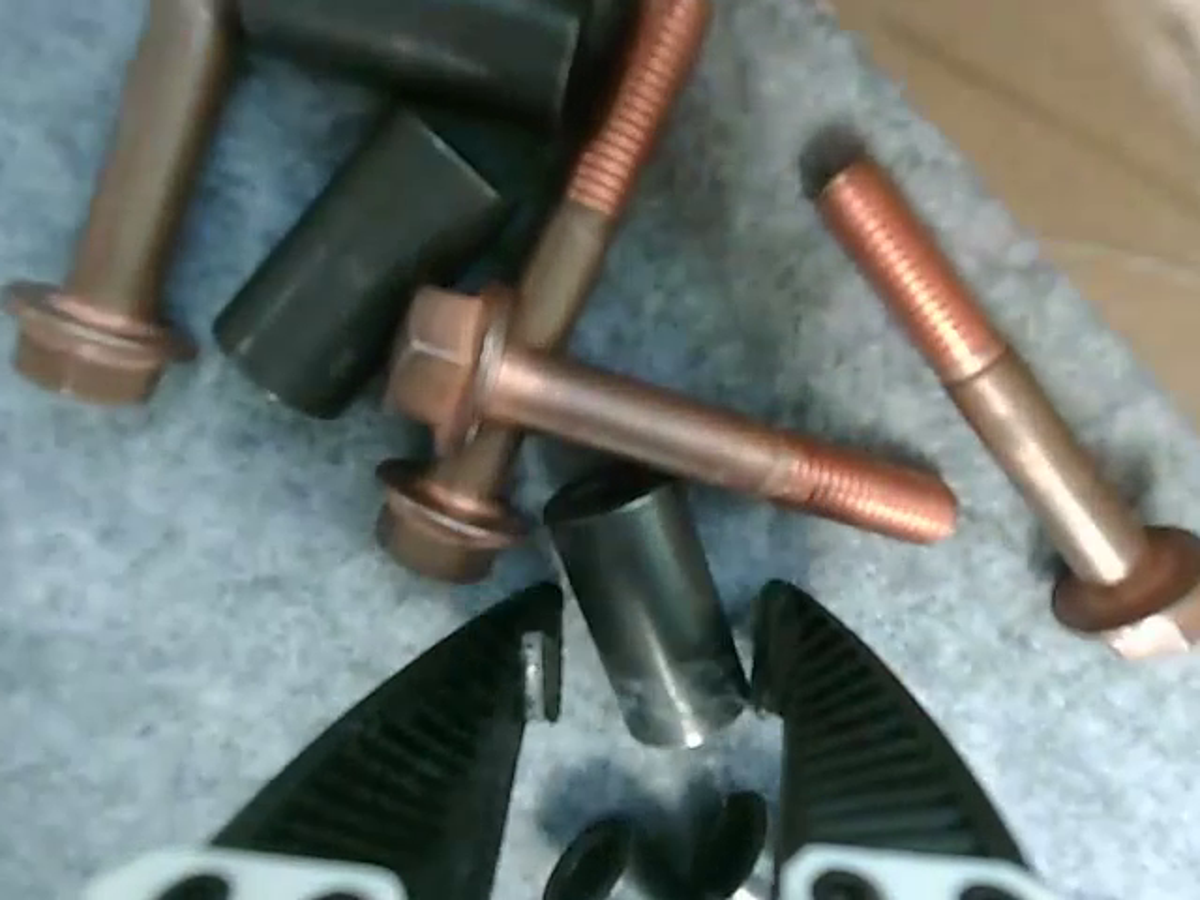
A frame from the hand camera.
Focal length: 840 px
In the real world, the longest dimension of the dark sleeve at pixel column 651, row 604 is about 4 cm.
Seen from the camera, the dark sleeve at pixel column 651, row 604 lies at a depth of 11 cm.
